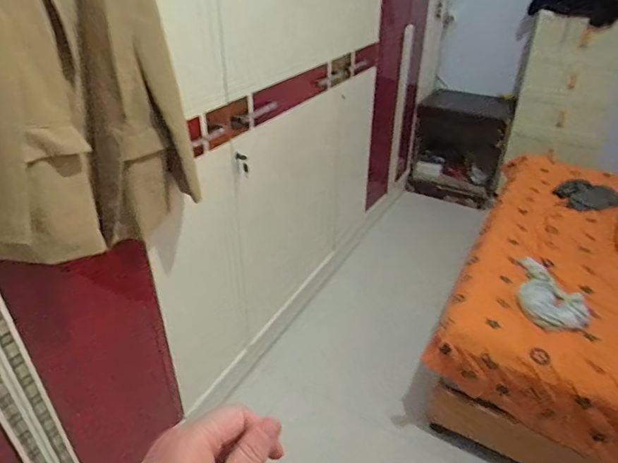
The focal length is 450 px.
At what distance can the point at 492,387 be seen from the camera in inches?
56.20

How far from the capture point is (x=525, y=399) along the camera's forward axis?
1370mm

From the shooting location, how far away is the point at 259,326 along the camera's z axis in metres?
2.10

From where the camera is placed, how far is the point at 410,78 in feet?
8.23

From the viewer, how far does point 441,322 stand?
59.17 inches

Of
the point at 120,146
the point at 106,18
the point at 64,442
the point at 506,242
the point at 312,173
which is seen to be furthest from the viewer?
the point at 312,173

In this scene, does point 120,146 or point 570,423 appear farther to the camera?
point 570,423

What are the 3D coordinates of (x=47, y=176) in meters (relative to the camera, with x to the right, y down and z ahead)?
(-0.462, -0.097, 0.803)

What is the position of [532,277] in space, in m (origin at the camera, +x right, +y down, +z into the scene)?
(0.789, 0.161, 1.605)

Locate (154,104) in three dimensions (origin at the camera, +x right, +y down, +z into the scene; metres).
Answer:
(-0.342, -0.282, 1.007)

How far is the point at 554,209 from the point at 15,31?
196.2cm

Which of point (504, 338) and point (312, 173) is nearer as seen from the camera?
point (504, 338)

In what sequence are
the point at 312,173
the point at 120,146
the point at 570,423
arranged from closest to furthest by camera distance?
the point at 120,146
the point at 570,423
the point at 312,173

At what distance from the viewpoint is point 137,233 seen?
1.14 metres

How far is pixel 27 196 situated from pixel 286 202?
1525 mm

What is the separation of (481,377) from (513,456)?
0.993ft

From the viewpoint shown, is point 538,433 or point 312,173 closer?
point 538,433

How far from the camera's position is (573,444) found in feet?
4.38

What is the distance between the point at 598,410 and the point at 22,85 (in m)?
1.54

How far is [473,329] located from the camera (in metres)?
1.45

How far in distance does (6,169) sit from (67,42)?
25.7cm

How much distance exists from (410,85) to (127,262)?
6.073 feet

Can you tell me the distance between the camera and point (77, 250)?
2.888 ft
